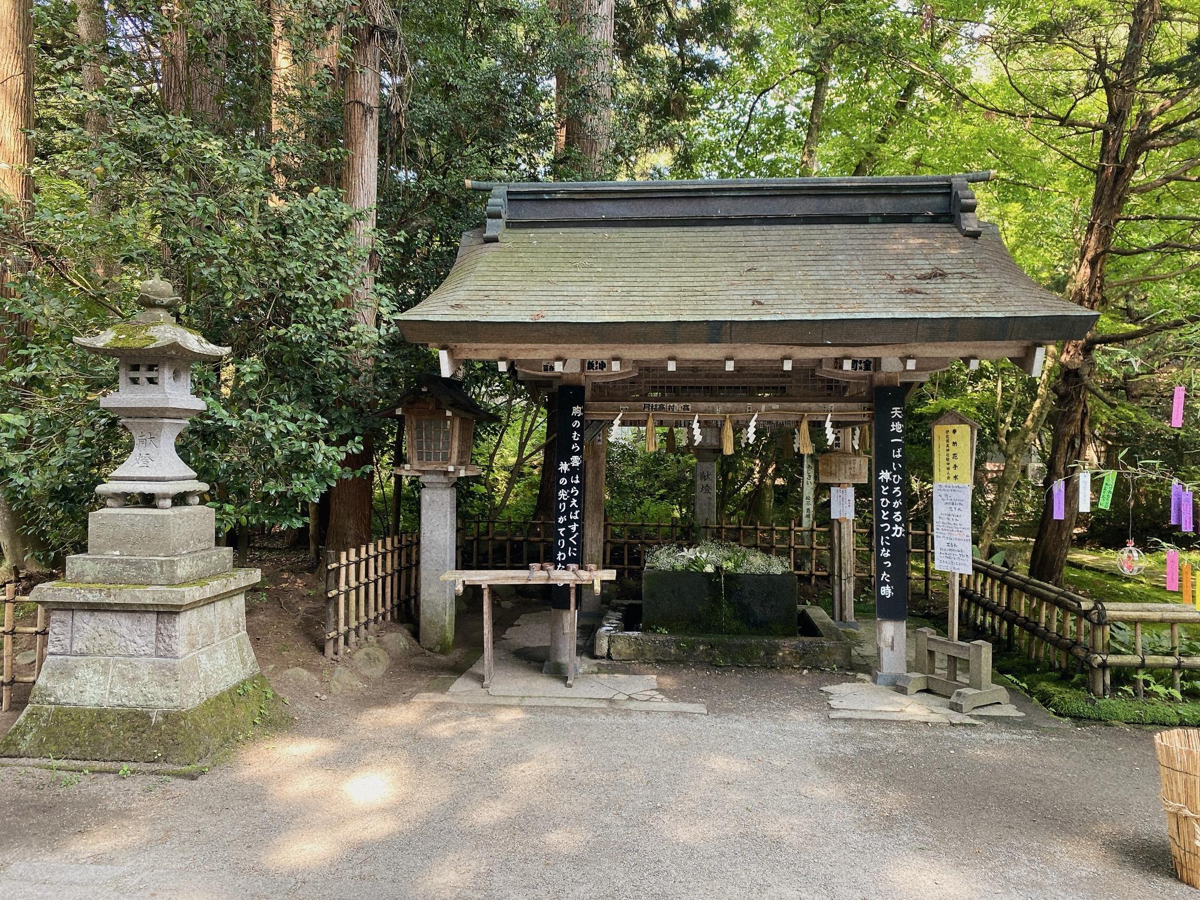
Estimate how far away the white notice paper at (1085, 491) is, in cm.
585.9
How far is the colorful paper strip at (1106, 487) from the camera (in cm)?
490.6
